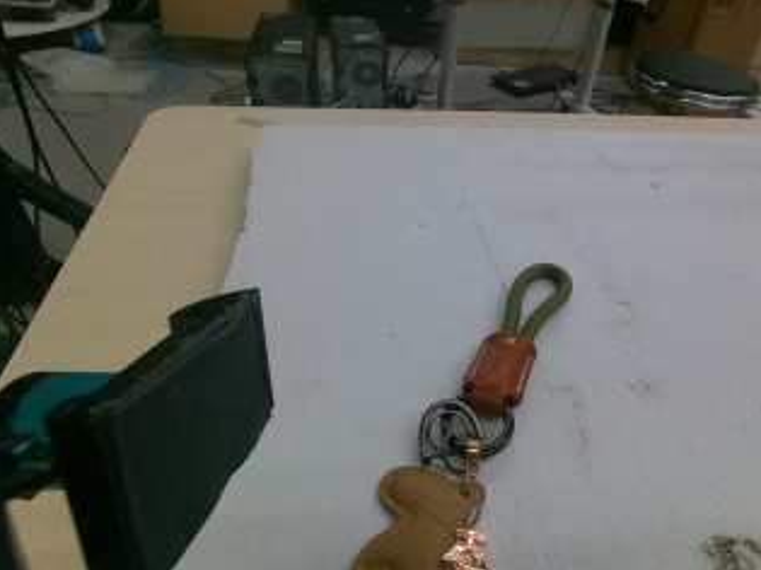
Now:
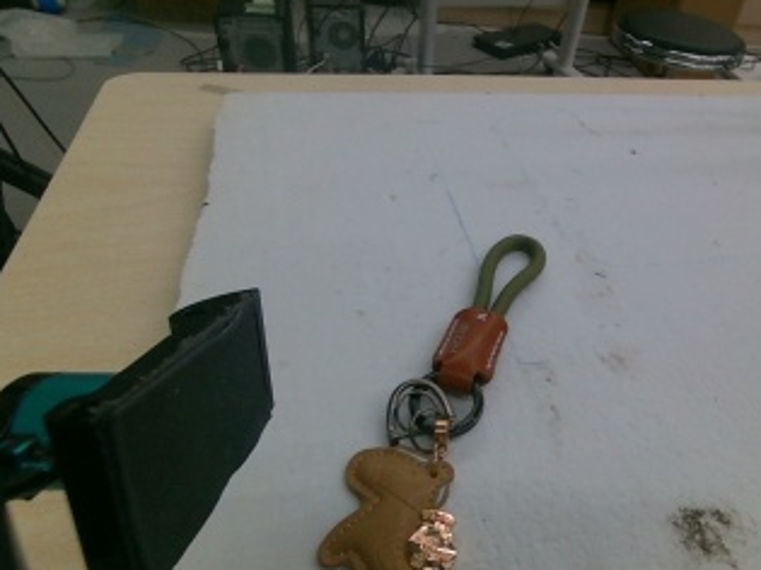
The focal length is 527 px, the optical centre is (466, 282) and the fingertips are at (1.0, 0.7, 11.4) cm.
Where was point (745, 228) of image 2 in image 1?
out of view
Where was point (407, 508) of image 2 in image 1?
[440, 526]
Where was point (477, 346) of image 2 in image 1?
[507, 369]
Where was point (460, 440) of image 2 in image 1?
[491, 461]
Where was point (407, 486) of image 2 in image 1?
[439, 505]
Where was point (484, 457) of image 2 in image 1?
[515, 479]
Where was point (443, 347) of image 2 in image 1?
[473, 369]
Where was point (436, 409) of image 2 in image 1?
[467, 429]
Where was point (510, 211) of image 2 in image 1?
[536, 240]
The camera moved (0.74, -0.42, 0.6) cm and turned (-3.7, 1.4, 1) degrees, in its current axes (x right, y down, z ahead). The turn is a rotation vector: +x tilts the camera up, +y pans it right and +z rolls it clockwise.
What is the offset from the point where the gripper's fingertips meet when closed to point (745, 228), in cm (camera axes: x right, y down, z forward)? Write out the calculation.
Match in image 1: out of view, so can't triangulate
Depth ≈ 31.6 cm
Right of the camera ≈ 16.9 cm
Down from the camera ≈ -3.3 cm
Offset = (right, down, depth) − fingertips = (16.9, -3.3, 31.6) − (1.0, 0.7, 11.4) = (15.9, -4.0, 20.2) cm
Is that point where the fingertips would close? no
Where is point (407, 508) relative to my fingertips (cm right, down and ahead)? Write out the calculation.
Match in image 1: (440, 526)
Lens distortion: small
With the camera's turn undone = (440, 526) rotated by (3.7, -1.4, -1) degrees = (432, 487)
Shift in x = 432 − 407 = 25 px
Pixels from centre = 432 − 466 = -34 px
Depth = (focal length × move right − pixels from centre × move ahead) / shift = (527 × 0.74 − (-34) × 0.6) / 25 = (389.98 − (-20.4)) / 25 = 410.38 / 25 = 16.4 cm
Right of the camera = (x − centre x) × depth / focal length = (407 − 466) × 16.4 / 527 = -1.8 cm
Down from the camera = (y − centre y) × depth / focal length = (508 − 282) × 16.4 / 527 = 7.0 cm
Offset = (right, down, depth) − fingertips = (-1.8, 7.0, 16.4) − (1.0, 0.7, 11.4) = (-2.8, 6.3, 5.0) cm
Is that point where the fingertips would close? no
